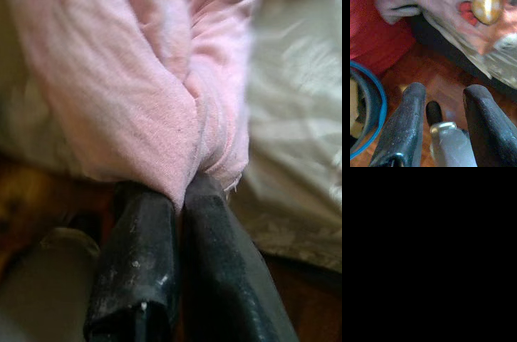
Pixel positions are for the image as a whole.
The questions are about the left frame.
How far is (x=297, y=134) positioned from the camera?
0.293 meters

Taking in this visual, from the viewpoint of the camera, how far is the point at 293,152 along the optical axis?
0.295 metres

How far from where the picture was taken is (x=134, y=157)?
0.229ft

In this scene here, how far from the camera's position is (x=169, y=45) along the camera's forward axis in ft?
0.277

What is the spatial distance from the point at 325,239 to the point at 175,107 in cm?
42.7

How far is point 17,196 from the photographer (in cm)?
61.4

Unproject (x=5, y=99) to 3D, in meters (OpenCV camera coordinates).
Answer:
(-0.171, -0.074, 0.279)

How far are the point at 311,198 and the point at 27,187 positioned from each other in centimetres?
56.4

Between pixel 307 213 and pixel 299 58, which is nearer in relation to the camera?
pixel 299 58

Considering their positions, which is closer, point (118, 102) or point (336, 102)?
point (118, 102)

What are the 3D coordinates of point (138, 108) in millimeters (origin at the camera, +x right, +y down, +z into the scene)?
(-9, -16, 72)

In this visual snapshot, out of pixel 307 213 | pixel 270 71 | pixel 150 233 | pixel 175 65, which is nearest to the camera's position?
pixel 150 233

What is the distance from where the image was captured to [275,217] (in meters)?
0.397

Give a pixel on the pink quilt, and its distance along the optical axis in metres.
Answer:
(139, 107), 0.072 metres

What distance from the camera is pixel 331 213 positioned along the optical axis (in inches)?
13.44

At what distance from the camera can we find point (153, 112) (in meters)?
0.073

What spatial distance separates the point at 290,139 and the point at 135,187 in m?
0.260

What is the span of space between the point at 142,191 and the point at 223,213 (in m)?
0.019
